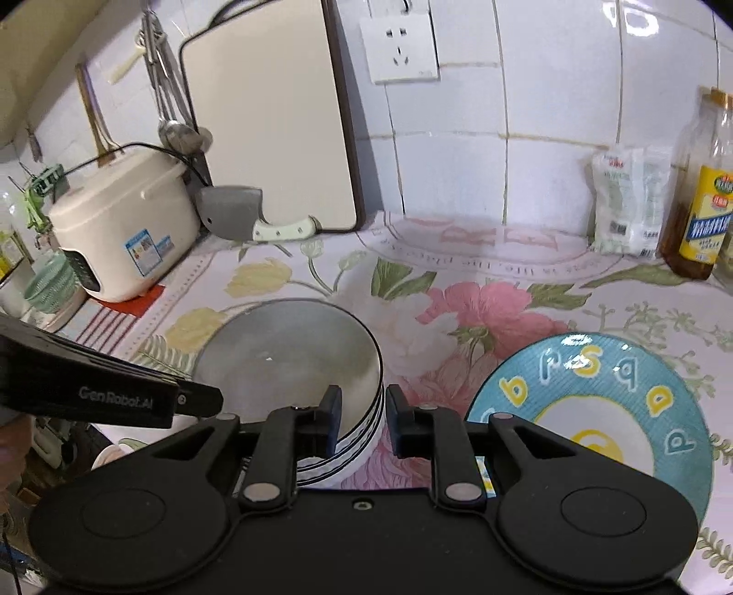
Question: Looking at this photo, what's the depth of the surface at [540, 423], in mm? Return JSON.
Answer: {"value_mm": 213}

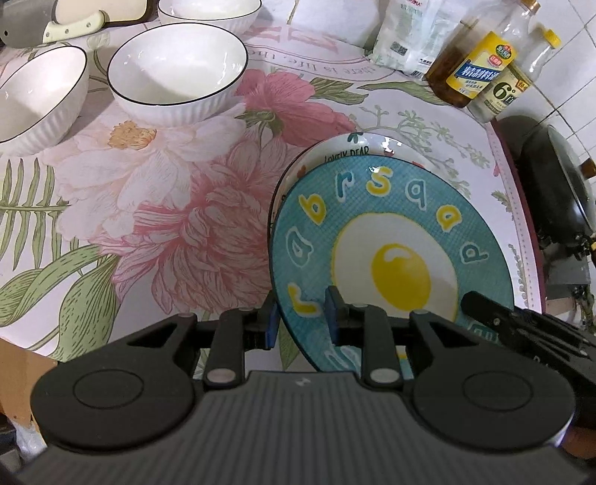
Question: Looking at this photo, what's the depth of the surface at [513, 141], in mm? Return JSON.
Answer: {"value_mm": 507}

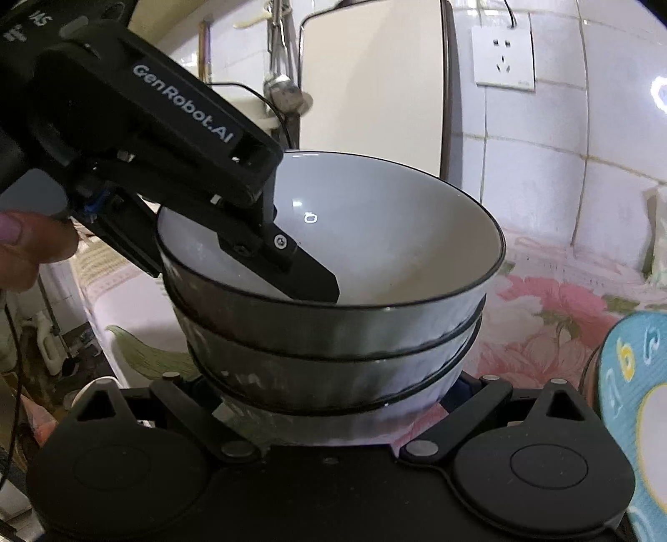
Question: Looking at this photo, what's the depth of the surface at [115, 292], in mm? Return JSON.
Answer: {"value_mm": 298}

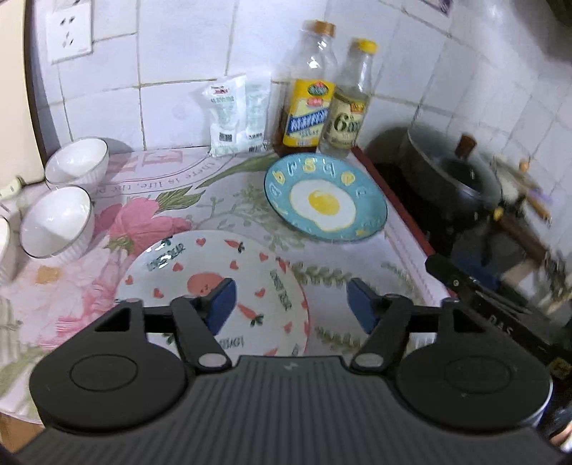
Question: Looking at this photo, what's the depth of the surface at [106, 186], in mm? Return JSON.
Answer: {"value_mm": 365}

